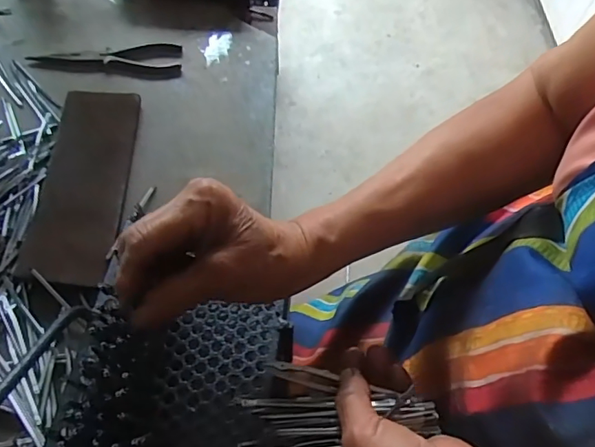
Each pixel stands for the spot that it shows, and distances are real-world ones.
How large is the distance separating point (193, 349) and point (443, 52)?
1.313 m

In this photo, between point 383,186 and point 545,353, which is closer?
point 545,353

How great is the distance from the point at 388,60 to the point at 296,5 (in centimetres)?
34.7

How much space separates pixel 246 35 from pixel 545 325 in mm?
558

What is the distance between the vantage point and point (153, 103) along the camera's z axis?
60.8 cm

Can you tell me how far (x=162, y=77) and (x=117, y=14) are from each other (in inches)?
5.66

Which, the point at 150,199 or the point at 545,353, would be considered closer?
the point at 545,353

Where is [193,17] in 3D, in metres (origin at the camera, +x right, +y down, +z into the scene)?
(-0.145, -0.288, 0.691)

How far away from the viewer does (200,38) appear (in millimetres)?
666

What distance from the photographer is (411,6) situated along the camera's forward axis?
5.023ft

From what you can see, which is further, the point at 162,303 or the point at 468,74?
the point at 468,74

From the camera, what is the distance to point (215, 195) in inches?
10.97

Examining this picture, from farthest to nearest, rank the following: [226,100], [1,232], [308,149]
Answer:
[308,149]
[226,100]
[1,232]

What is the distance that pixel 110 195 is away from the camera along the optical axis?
529mm

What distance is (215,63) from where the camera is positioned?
25.27 inches

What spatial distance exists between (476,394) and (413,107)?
113.3cm

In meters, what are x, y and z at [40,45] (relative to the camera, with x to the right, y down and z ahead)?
(-0.332, -0.231, 0.641)

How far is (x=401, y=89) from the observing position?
4.456 ft

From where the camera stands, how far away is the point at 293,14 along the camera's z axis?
4.964ft

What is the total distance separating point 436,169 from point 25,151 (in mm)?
456

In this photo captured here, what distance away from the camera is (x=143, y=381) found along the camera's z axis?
1.169 ft

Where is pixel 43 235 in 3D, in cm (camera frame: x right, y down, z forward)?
(-24.7, 1.1, 48.2)

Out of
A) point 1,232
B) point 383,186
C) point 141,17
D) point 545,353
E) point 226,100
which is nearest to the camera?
point 545,353
